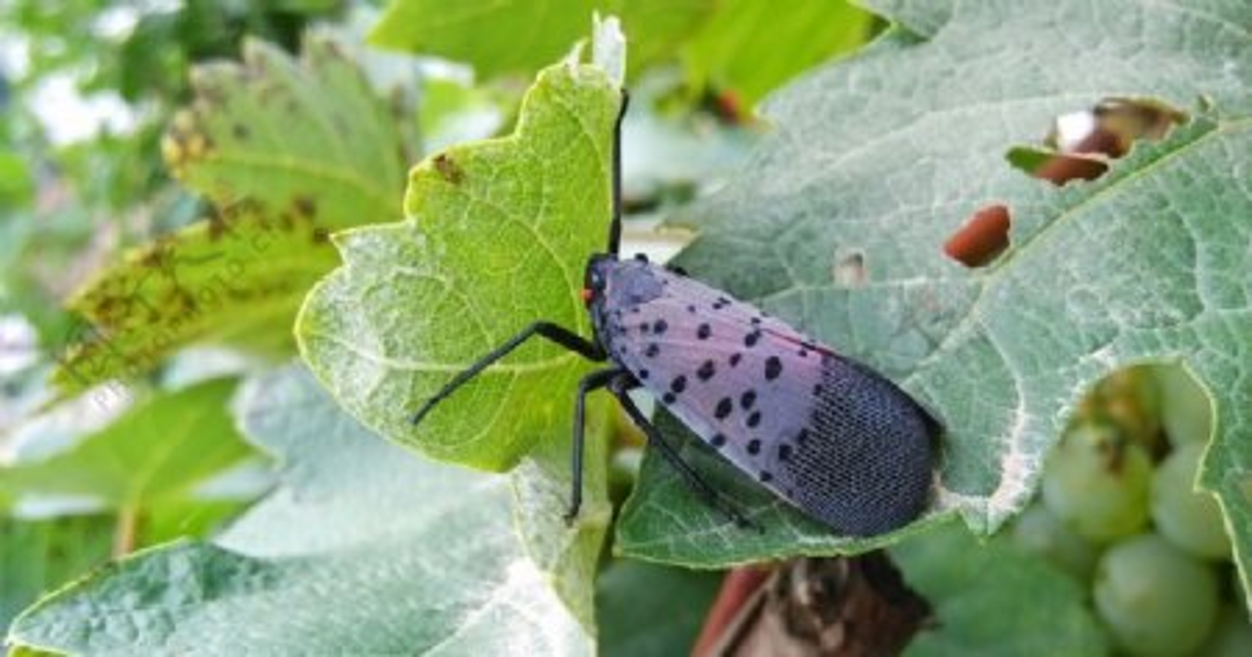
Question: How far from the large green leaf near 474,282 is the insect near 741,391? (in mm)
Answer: 23 mm.

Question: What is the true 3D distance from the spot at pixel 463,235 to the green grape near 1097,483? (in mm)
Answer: 57 mm.

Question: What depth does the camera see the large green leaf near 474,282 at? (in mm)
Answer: 156 mm.

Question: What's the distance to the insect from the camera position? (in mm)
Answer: 171 mm.

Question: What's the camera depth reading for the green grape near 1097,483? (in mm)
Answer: 188 mm.

